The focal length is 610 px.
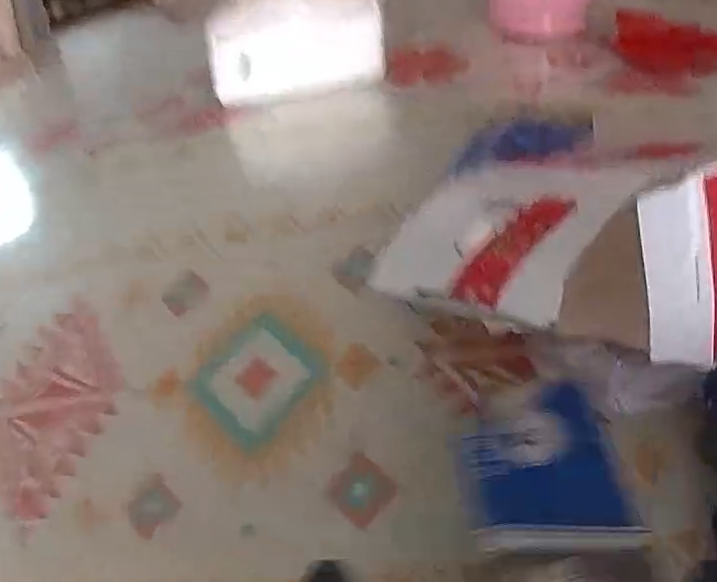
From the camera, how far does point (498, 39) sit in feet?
1.17

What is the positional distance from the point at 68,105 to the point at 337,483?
14.48 inches

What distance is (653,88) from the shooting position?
0.30 m

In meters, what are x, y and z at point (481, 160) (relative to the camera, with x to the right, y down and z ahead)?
(0.040, -0.045, 0.201)

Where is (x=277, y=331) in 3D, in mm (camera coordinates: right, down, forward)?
(-30, 14, 221)

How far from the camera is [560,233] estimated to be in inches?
4.92

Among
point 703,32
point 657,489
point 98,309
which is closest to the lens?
point 657,489

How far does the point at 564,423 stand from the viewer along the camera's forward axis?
12.4cm

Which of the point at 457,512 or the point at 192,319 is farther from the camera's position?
the point at 192,319

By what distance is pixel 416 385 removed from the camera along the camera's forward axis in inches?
7.69

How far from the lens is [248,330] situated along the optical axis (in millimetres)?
223

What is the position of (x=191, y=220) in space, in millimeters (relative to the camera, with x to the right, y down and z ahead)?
(-78, -34, 273)

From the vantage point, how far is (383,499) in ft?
0.56

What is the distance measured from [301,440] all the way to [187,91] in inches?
10.50

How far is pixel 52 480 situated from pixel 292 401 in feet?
0.32

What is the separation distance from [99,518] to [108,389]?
0.05 meters

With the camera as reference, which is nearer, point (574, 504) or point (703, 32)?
point (574, 504)

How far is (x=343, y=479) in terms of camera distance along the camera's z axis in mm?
177

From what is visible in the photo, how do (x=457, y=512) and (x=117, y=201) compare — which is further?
(x=117, y=201)

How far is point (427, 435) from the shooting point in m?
0.18

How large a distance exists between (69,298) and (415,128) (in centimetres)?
18.0

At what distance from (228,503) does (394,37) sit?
11.99 inches

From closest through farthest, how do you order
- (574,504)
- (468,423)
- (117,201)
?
(574,504), (468,423), (117,201)
